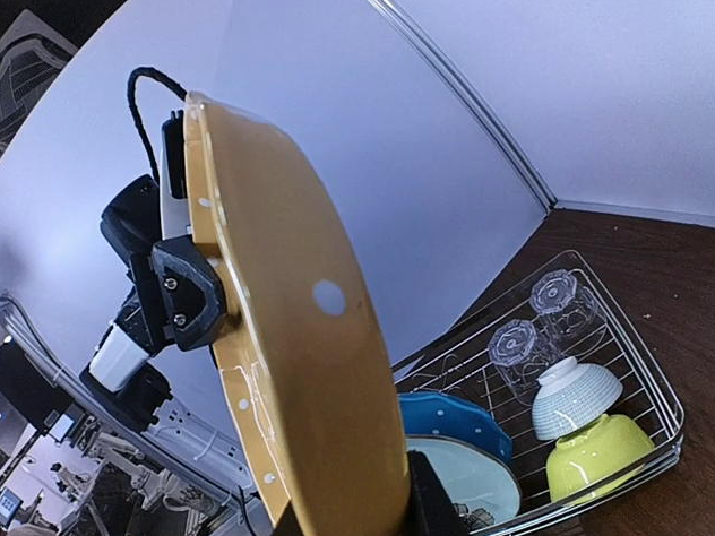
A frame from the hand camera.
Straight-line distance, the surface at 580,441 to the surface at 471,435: 11.8 centimeters.
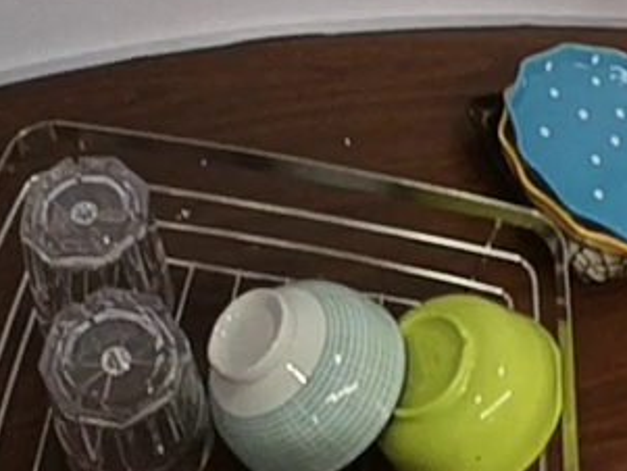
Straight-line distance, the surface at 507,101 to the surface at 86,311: 34.8 centimeters.
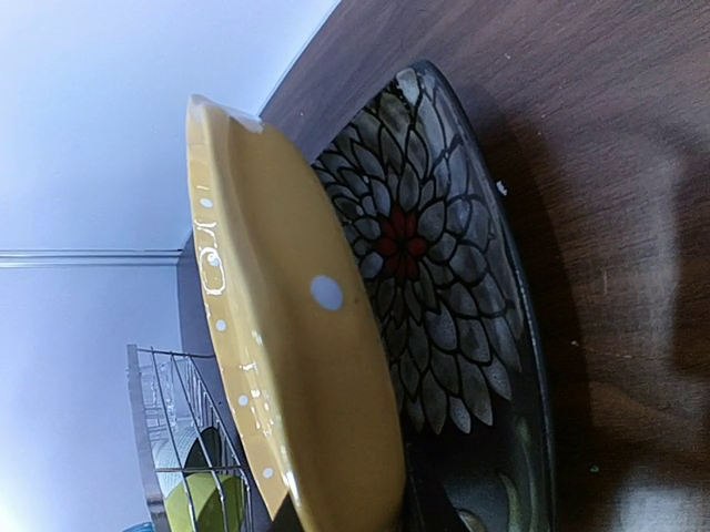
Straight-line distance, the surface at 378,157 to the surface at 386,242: 3.3 centimeters.
